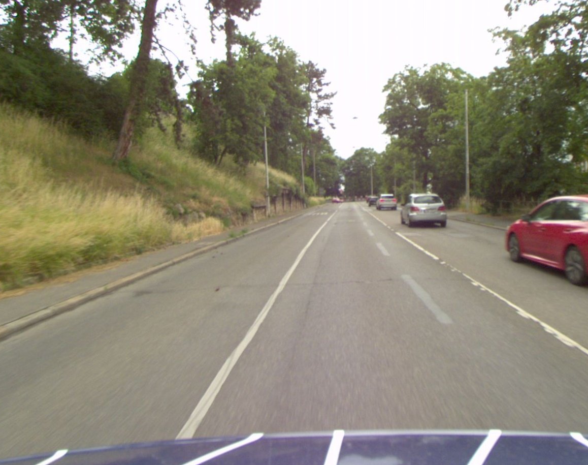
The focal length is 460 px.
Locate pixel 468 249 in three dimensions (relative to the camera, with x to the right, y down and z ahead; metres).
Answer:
(5.25, 0.48, 13.27)

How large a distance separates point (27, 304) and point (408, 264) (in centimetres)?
756

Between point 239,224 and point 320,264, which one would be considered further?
point 239,224

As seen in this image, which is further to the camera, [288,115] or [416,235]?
[288,115]

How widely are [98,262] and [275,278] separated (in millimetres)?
4483

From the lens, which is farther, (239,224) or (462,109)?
(462,109)

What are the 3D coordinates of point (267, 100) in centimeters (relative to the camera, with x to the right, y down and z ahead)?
(-173, -961, 3337)

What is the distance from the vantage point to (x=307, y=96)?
41749 millimetres

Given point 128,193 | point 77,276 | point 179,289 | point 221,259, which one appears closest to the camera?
point 179,289

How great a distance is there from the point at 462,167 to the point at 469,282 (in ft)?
95.3

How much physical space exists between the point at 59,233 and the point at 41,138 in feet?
36.2

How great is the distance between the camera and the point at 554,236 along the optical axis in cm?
777

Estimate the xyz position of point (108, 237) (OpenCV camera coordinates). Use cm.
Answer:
(-424, 7, 1135)

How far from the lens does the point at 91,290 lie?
30.5 ft

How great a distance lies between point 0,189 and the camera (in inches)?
548

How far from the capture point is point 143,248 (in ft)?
46.3

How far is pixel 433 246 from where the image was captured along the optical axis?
14112 mm

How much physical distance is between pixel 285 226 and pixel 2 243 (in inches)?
726

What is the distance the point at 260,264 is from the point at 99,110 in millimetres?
18031

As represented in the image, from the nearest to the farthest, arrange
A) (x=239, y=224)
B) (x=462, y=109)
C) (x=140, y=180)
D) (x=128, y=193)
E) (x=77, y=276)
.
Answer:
(x=77, y=276) < (x=128, y=193) < (x=140, y=180) < (x=239, y=224) < (x=462, y=109)

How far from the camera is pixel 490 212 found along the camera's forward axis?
2853 centimetres

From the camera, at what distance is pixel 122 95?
80.8ft

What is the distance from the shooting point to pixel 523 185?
22968mm
